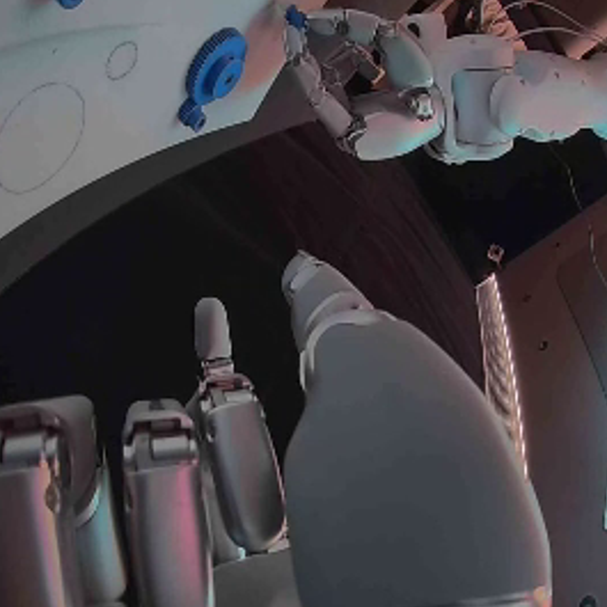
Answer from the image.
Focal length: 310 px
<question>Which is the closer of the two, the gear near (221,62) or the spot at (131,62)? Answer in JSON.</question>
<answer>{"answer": "spot at (131,62)"}</answer>
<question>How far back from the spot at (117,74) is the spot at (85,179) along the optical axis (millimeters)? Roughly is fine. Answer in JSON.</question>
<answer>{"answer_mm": 42}</answer>
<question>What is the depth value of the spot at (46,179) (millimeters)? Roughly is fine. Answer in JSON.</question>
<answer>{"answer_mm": 166}</answer>
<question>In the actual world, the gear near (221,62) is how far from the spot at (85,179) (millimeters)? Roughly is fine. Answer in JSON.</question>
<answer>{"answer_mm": 130}</answer>
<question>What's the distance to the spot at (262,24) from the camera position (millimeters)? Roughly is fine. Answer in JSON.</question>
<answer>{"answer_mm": 252}</answer>
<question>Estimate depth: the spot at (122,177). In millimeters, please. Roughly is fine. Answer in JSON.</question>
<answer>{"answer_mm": 284}</answer>
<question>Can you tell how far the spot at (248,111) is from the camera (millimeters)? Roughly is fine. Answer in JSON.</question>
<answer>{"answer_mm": 382}</answer>
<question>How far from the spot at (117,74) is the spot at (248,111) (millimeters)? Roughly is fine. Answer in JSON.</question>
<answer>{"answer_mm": 238}</answer>
